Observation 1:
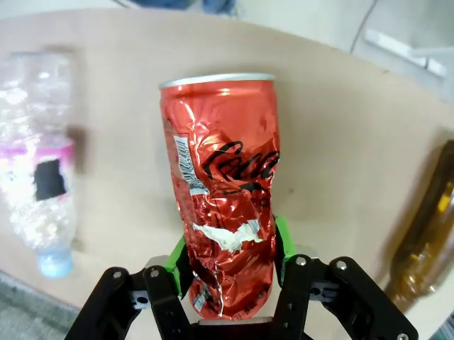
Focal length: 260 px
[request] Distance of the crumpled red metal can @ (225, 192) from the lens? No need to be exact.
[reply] The crumpled red metal can @ (225, 192) sits 103 mm from the camera.
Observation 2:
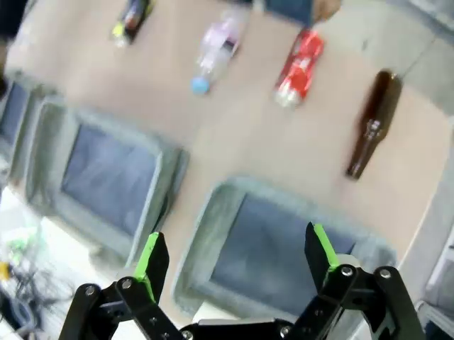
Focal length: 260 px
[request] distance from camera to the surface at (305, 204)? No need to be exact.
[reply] Seen from the camera, the surface at (305, 204) lies at a depth of 411 mm.
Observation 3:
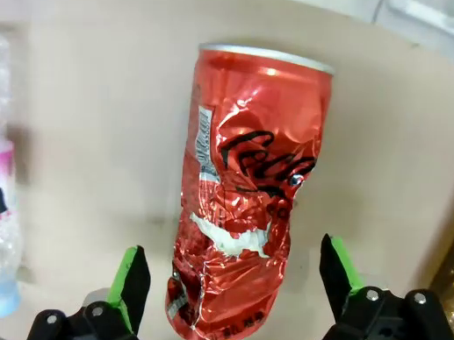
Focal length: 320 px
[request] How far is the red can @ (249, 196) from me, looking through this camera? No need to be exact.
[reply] The distance from the camera to the red can @ (249, 196) is 106 mm.
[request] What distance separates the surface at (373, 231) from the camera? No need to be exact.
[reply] The surface at (373, 231) appears at a camera distance of 160 mm.
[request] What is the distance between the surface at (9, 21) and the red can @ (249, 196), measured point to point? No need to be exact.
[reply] A straight line from the surface at (9, 21) to the red can @ (249, 196) would be 156 mm long.
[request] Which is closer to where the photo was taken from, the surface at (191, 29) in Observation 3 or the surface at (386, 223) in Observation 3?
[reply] In the comparison between the surface at (191, 29) in Observation 3 and the surface at (386, 223) in Observation 3, the closer to the camera is the surface at (191, 29) in Observation 3.
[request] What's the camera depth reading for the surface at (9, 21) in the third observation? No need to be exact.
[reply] From the lens, the surface at (9, 21) in the third observation is about 132 mm away.
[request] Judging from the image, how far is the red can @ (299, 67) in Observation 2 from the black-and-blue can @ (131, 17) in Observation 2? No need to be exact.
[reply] The segment joining the red can @ (299, 67) in Observation 2 and the black-and-blue can @ (131, 17) in Observation 2 has a length of 341 mm.
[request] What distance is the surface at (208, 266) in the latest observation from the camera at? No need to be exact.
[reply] The camera's distance to the surface at (208, 266) in the latest observation comes out to 112 mm.
